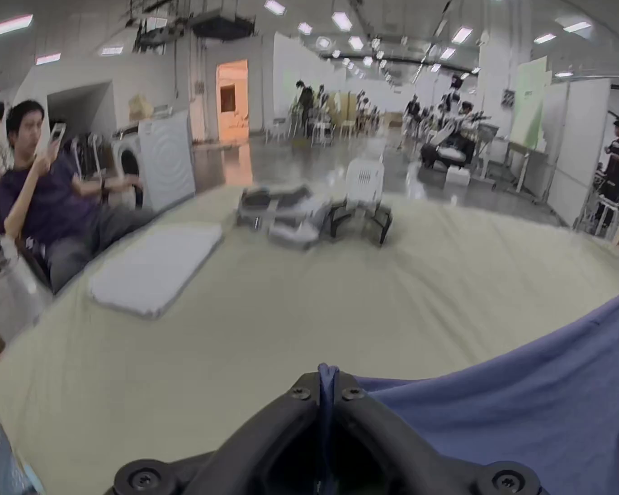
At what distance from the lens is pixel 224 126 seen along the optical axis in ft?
21.20

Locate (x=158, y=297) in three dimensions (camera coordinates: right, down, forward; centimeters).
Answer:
(-27.4, 8.5, 40.7)

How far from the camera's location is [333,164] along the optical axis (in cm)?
360.5

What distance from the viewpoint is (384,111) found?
5.89 meters

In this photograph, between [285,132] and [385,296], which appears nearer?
[385,296]

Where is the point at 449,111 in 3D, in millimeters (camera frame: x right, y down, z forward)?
(1970, -2010, 3022)

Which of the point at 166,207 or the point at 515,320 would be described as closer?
the point at 515,320

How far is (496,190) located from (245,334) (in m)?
3.73

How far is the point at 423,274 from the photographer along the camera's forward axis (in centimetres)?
46.9

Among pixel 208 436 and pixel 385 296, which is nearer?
pixel 208 436

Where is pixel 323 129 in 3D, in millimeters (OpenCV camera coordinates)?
(257, -2506, 5105)

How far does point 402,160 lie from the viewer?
4.00 metres

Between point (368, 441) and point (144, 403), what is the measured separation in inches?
12.63

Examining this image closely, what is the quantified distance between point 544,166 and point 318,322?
4.03 metres

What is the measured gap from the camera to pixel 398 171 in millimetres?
3328

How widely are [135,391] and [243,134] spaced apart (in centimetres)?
724.2

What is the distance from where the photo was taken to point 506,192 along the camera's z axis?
278.4 centimetres

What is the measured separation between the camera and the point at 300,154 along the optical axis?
4.28 metres

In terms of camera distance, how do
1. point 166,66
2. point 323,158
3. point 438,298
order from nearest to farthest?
point 438,298, point 323,158, point 166,66

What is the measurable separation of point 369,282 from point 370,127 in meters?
6.69

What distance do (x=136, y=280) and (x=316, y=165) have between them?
336.5cm

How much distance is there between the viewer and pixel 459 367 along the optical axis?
11.09 inches

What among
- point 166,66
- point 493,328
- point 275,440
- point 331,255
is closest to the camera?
point 275,440
